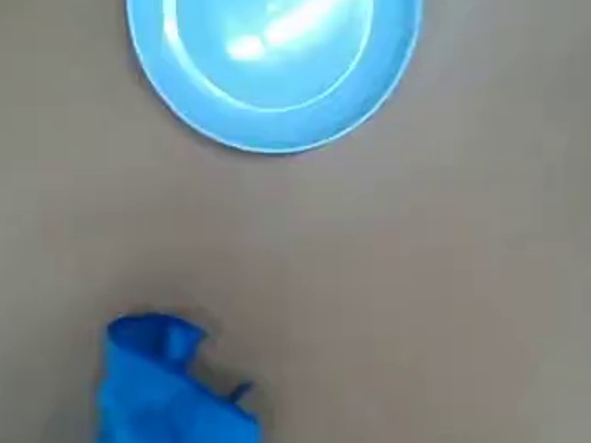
**Is pixel 170,405 out past 90 centimetres from the camera?**
No.

**How far back from the lens is pixel 110,203 (cm)? A rough figure will do. Say it as you would aloud.**
Forty-seven centimetres.

**Distance of pixel 156,102 from the lens (cm)? A rough figure will do. Say it as you would aloud.**
Forty-seven centimetres.

**please estimate depth for pixel 399,108
Report lengths in cm. A rough figure will do. Say it as you would aloud.**
Forty-nine centimetres.

